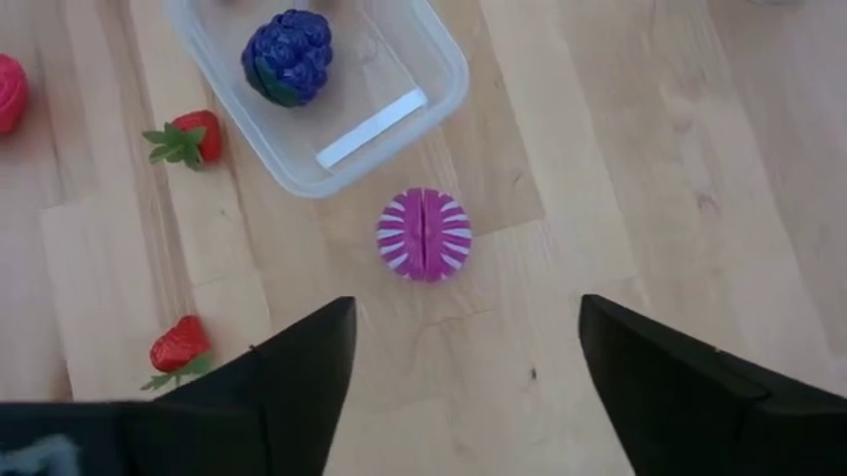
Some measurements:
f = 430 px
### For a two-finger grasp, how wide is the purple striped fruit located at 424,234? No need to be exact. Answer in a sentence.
The breadth of the purple striped fruit located at 424,234 is about 53 mm.

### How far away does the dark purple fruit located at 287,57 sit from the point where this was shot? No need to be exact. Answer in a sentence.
The camera sees the dark purple fruit located at 287,57 at a depth of 240 mm.

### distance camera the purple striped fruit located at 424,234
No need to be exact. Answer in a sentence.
In this image, the depth of the purple striped fruit located at 424,234 is roughly 233 mm.

